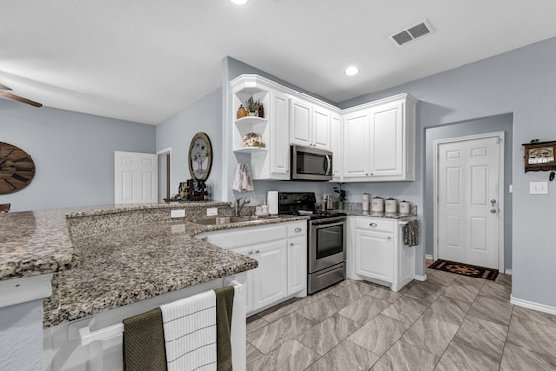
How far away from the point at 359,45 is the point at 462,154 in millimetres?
2530

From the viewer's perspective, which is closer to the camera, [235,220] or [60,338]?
[60,338]

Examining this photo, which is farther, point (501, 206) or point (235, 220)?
point (501, 206)

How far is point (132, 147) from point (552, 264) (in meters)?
6.66

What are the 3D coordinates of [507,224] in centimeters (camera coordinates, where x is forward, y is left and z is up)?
(332, -322, -55)

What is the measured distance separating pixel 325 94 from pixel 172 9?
238cm

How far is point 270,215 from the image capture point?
299 centimetres

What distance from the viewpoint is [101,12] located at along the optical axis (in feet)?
7.22

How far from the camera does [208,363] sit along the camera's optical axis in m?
0.84

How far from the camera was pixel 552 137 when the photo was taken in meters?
2.26

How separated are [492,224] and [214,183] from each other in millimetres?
4097

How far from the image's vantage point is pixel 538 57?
7.84 ft

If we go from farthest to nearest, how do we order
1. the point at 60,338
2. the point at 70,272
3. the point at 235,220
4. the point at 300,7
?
the point at 235,220 > the point at 300,7 > the point at 70,272 > the point at 60,338

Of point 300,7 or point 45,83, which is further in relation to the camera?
point 45,83

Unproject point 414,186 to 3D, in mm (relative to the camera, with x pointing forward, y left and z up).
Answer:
(3222, -1822, -16)

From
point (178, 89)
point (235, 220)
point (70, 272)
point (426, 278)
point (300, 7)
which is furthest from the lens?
point (178, 89)

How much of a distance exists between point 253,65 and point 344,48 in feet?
3.49

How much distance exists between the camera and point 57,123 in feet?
15.2

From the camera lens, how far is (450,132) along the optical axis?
383 cm

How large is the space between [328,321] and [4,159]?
5282mm

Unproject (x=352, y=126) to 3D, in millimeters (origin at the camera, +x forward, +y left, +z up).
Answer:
(3542, -1079, 836)

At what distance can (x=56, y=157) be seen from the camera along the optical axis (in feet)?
15.1

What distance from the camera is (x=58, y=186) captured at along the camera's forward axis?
458 cm
